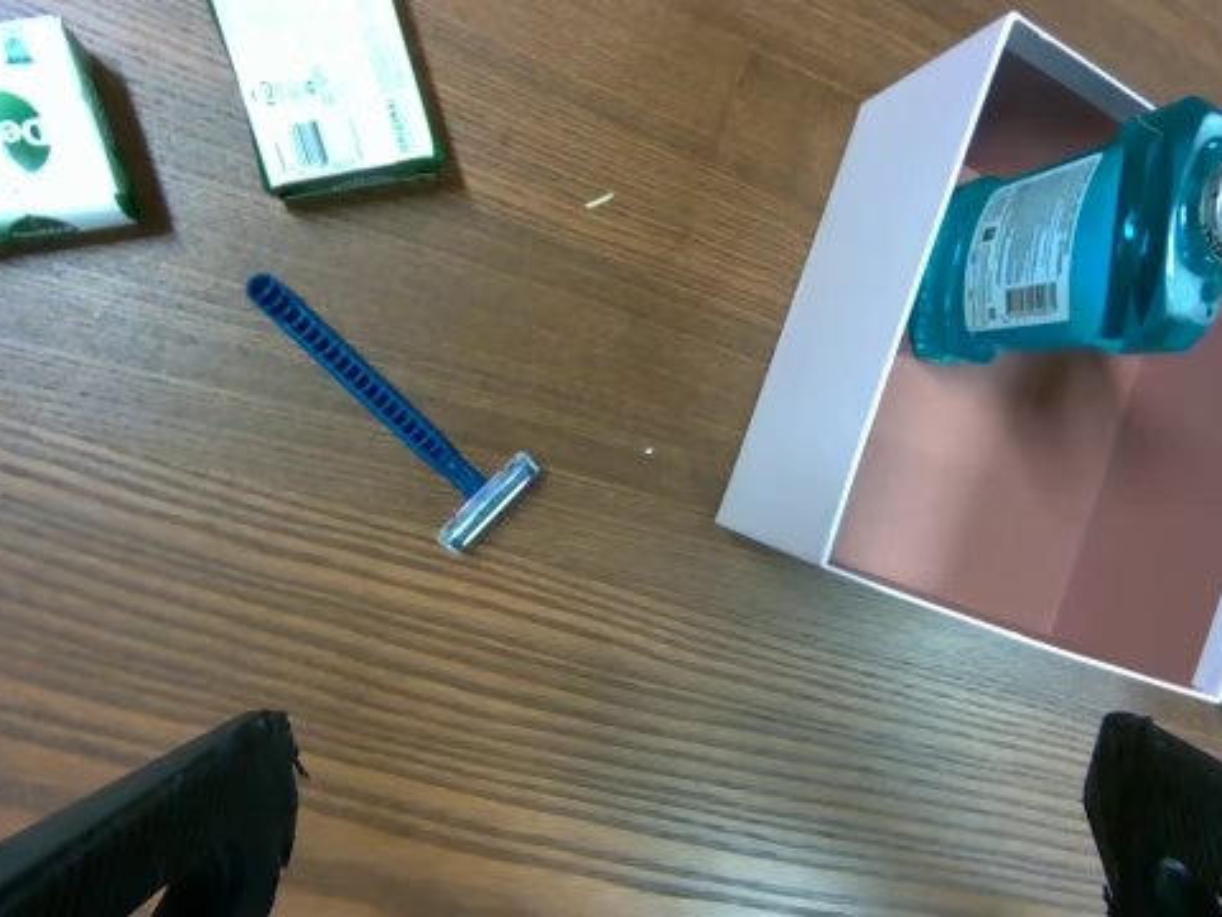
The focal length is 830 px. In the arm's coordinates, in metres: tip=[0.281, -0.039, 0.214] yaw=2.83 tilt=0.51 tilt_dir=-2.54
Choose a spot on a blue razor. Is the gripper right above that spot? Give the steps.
Blue razor: at (495, 495)
Where the gripper would land: (498, 519)
Gap right in the image ≈ -0.001 m
Gap up in the image ≈ 0.009 m
Image right, in the arm's axes = (cos(yaw), sin(yaw)) = (cos(2.83), sin(2.83)) = (-0.952, 0.307)
Image up, in the arm's axes = (-sin(yaw), cos(yaw)) = (-0.307, -0.952)
Move = gap right · image right + gap up · image up = -0.001 · (-0.952, 0.307) + 0.009 · (-0.307, -0.952) = (-0.002, -0.009) m
Goal = tip + move = (0.281, -0.039) + (-0.002, -0.009) = (0.279, -0.048) m
Distance to move = √((-0.002)² + (-0.009)²) = 0.009 m
Lined up (within 0.02 m)? 0.009 < 0.02, so yes
